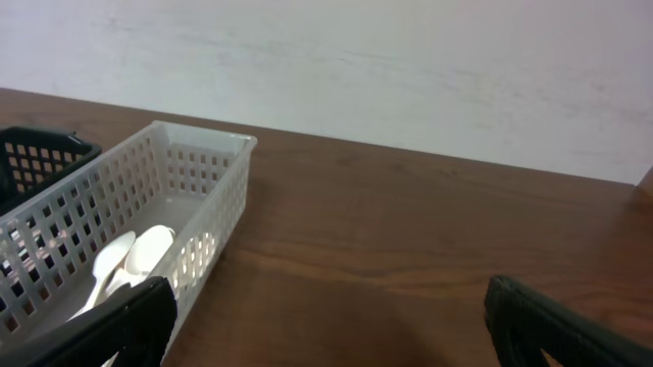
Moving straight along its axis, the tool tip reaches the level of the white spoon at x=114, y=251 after 17 cm.
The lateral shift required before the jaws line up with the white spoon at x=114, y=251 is 19 cm left.
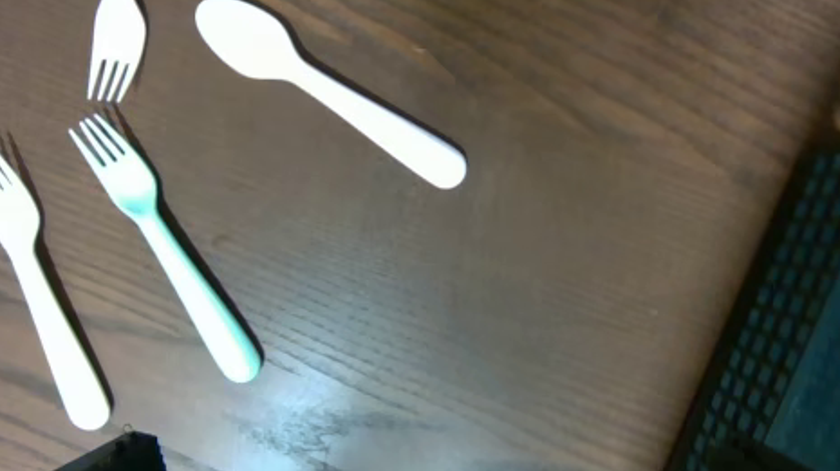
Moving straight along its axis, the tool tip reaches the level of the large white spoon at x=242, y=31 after 26 cm.
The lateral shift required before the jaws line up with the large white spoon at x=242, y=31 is 10 cm left.
